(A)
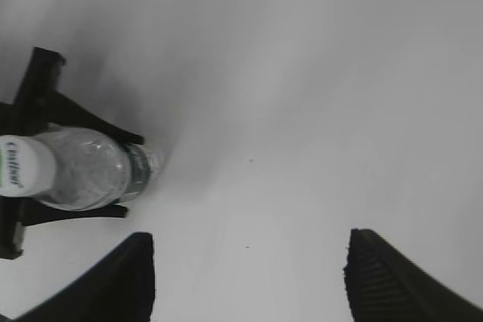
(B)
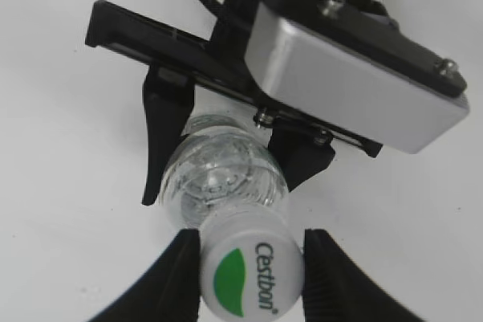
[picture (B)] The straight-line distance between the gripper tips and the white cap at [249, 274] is 1.1 cm.
